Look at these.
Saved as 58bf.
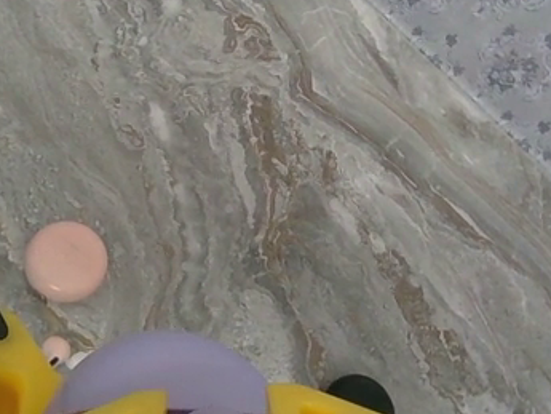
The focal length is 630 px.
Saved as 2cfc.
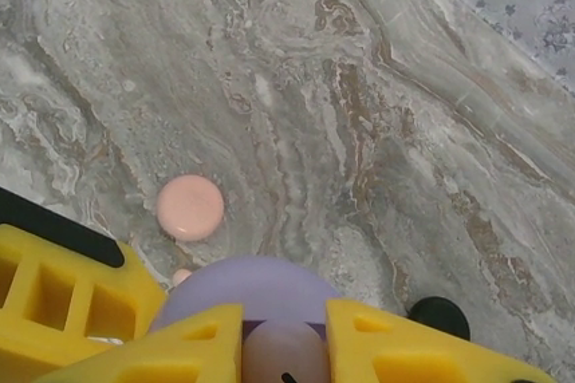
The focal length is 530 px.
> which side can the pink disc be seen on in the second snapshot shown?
Left.
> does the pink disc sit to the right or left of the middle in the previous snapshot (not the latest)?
Left.
